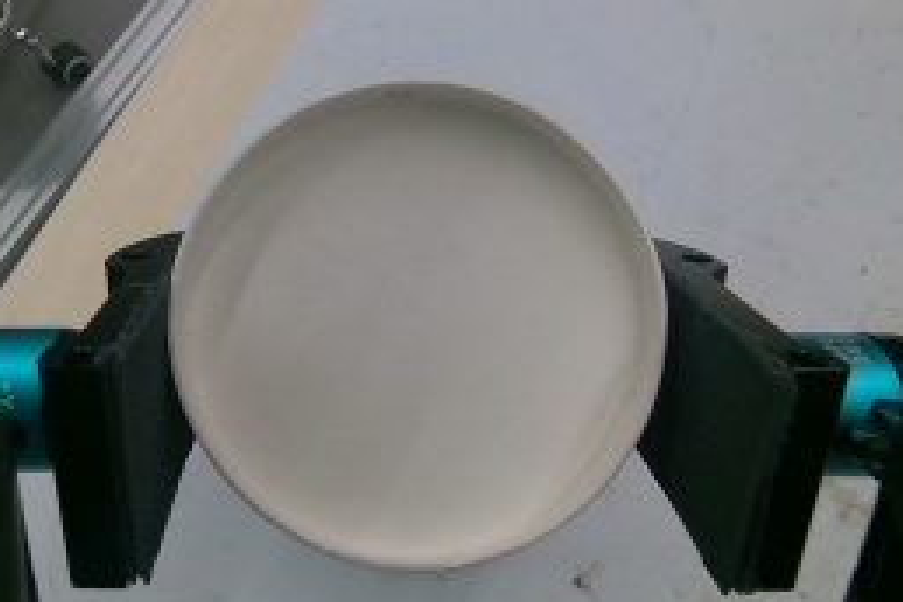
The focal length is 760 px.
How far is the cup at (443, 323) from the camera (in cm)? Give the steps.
Physical size ≈ 5.8 cm
Opposite edges: (169, 323), (663, 323)
Size in the image = 663 − 169 = 494 px
Distance = focal length × physical size ÷ size in the image = 760 × 5.8 ÷ 494 = 8.9 cm
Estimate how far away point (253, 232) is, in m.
0.093
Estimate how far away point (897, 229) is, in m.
0.350
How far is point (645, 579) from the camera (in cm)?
31.4
